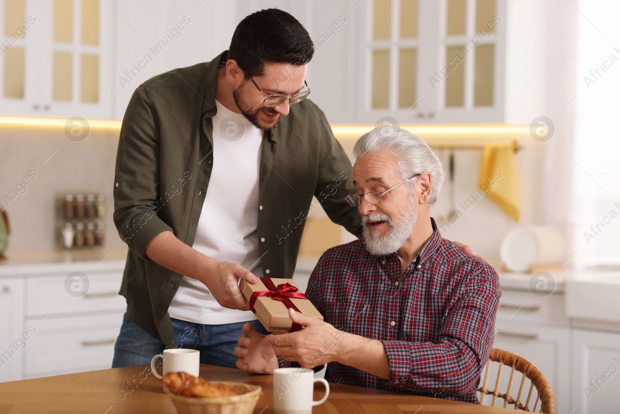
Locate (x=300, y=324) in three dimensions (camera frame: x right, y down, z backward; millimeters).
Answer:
(-20, 257, -1338)

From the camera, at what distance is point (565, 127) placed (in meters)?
3.27

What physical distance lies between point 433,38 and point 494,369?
1.75 meters

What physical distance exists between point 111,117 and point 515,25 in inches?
88.8

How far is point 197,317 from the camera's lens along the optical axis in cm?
173

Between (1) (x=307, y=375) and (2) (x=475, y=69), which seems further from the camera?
(2) (x=475, y=69)

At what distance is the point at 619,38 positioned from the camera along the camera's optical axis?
10.4 feet

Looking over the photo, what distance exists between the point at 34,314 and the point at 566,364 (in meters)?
2.51

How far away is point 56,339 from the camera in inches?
122

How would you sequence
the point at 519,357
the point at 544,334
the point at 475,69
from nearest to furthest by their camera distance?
the point at 519,357 → the point at 544,334 → the point at 475,69

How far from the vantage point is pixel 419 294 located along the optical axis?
1.60 metres

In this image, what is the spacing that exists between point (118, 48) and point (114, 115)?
1.23 feet

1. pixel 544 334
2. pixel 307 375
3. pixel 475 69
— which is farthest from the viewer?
pixel 475 69

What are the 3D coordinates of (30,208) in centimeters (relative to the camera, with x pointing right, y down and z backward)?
(-166, 1, -363)

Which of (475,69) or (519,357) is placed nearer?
(519,357)

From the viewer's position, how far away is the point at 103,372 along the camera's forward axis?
4.94 ft

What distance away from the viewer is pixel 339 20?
11.6 feet

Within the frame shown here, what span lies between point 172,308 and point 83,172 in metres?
2.38

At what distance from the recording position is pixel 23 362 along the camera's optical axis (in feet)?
9.82

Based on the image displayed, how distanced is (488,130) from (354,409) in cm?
257

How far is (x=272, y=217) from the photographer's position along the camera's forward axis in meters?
1.84

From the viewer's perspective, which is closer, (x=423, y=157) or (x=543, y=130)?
(x=423, y=157)

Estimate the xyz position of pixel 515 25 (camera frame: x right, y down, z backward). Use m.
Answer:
(1.08, -0.95, -3.20)
